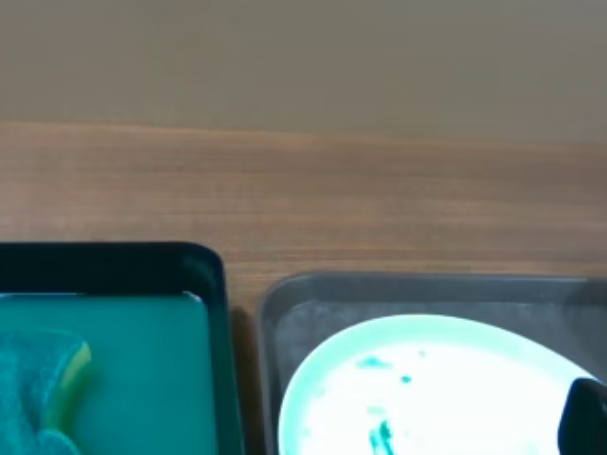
Would you say the surface at (84, 441) or the surface at (480, 408) is farther from the camera?
A: the surface at (84, 441) B: the surface at (480, 408)
B
How much is the distance from the surface at (39, 48) to the surface at (480, 408)?
A: 9 in B: 5 in C: 19 in
C
The surface at (26, 60) — depth?
A: 21 in B: 31 in
A
From the camera's point of view, is the surface at (39, 48) more than 30 in away?
A: Yes B: No
B
What is the distance between the camera and the surface at (226, 275)?
A: 16 in B: 33 in
A
Roughly how far is the surface at (26, 60) from the surface at (502, 115) in the actual scene?
A: 19 in B: 8 in C: 29 in D: 12 in
A
